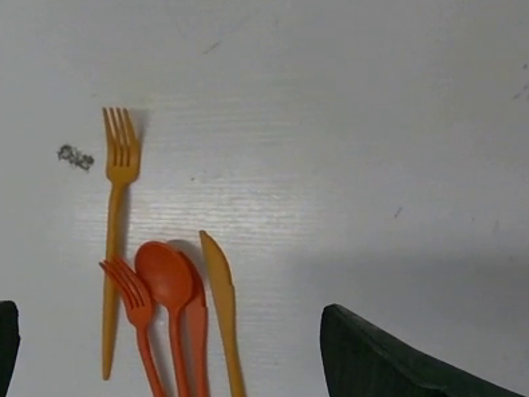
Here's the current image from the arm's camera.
If a crop mistakenly cut the slim orange utensil located at (123, 144) out of the photo, which half was kept, left or right?
(a) left (b) right
-> b
Does the slim orange utensil located at (123, 144) appear somewhere other than left of the photo's centre?
(a) yes (b) no
-> b
Which image direction, left or right, takes a centred tool toward the orange spoon located at (158, 264)?
(a) right (b) left
-> b
